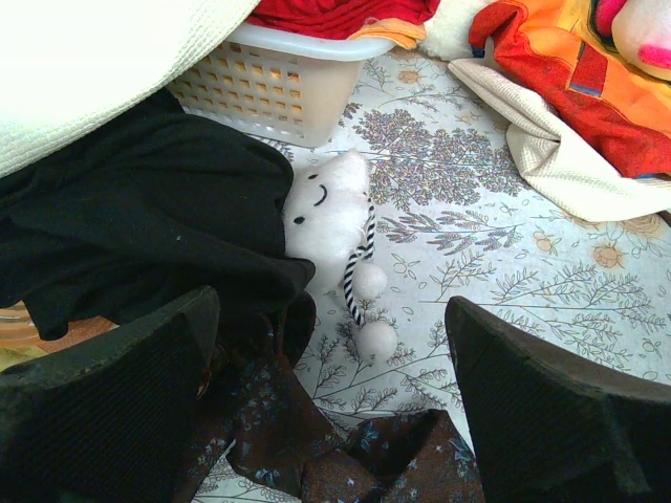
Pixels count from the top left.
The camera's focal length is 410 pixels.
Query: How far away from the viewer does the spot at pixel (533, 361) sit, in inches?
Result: ~3.5 in
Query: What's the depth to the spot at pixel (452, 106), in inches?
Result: ~14.0 in
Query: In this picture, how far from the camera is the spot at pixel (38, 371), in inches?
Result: ~2.9 in
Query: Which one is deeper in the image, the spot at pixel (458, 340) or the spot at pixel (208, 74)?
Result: The spot at pixel (208, 74)
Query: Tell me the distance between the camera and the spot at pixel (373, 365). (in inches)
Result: ~9.4 in
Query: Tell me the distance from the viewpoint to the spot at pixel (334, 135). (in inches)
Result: ~13.2 in
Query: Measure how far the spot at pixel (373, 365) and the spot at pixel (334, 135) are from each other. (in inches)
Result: ~7.5 in
